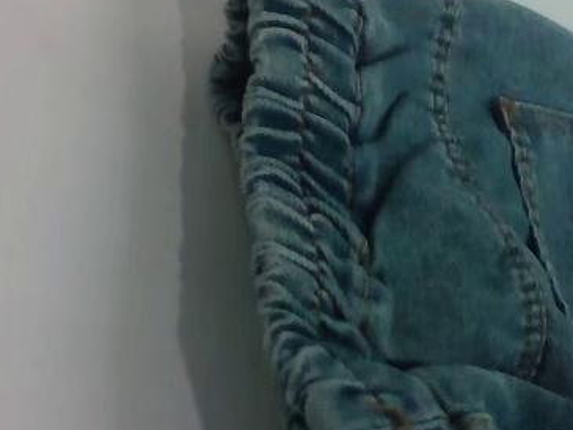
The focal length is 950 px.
the gathered waist @ 300,248 camera distance (mm): 258
closest to lens, the surface at 200,179 or the surface at 454,19: surface at 200,179
3D distance between the gathered waist @ 300,248 and the surface at 454,19 (mm): 122
more distant: the surface at 498,302 or the surface at 569,3: surface at 569,3
depth reading for the surface at 514,286 (mm): 288
